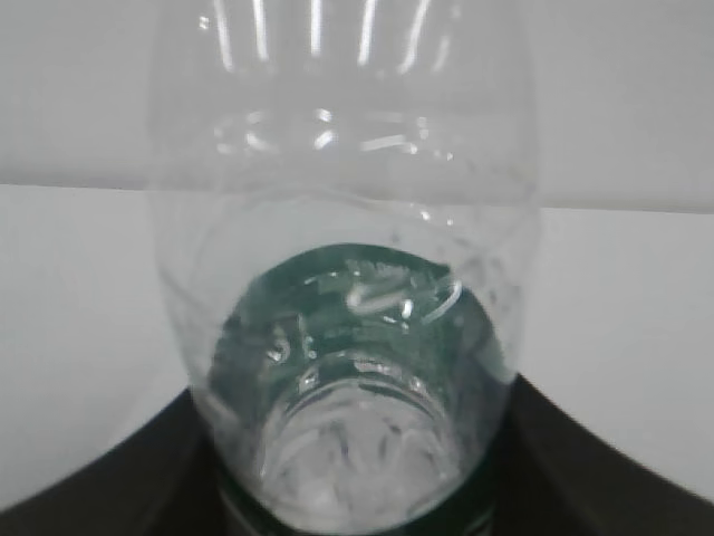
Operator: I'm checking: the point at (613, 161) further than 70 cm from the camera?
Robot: No
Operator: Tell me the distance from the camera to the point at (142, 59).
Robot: About 47.3 cm from the camera.
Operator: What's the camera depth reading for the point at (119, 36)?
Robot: The depth is 46.4 cm.
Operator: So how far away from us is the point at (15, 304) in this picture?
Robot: The camera is 39.2 cm from the point at (15, 304).
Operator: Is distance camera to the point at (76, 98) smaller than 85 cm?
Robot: Yes
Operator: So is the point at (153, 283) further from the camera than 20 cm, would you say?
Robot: Yes
